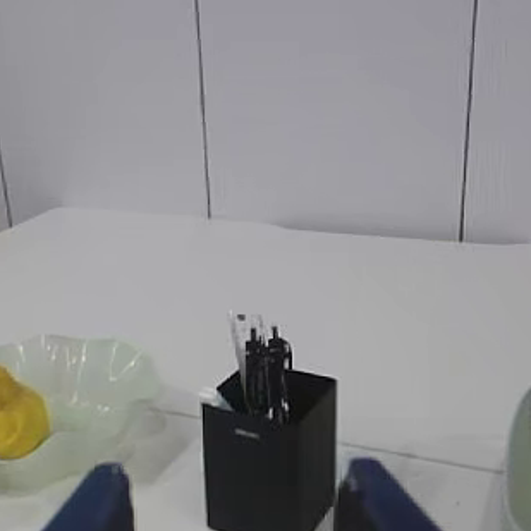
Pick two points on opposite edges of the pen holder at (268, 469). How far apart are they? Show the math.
Physical size ≈ 9.3 cm
Opposite edges: (205, 462), (334, 462)
Apparent size = 334 - 205 = 129 px
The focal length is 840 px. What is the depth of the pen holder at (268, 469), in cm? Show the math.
Distance from the camera = focal length * physical size / apparent size = 840 * 9.3 / 129 = 60.6 cm
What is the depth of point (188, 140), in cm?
135.7
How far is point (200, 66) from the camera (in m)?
1.296
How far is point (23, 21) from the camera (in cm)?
141.8
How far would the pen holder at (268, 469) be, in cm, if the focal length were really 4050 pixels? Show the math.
Distance from the camera = focal length * physical size / apparent size = 4050 * 9.3 / 129 = 292.0 cm
